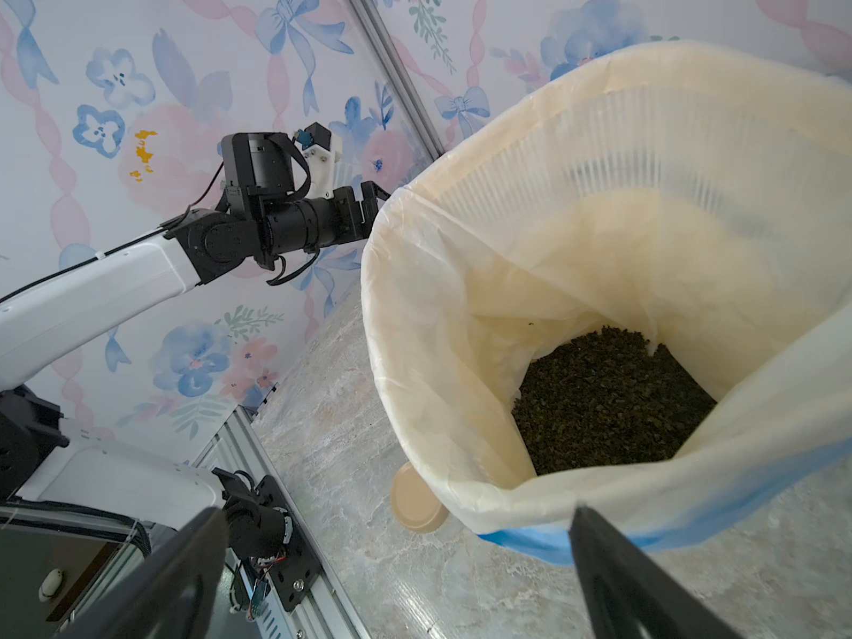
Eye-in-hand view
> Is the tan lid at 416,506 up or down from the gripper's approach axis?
down
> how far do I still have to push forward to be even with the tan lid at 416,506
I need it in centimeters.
25.4
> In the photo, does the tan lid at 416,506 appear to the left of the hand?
no
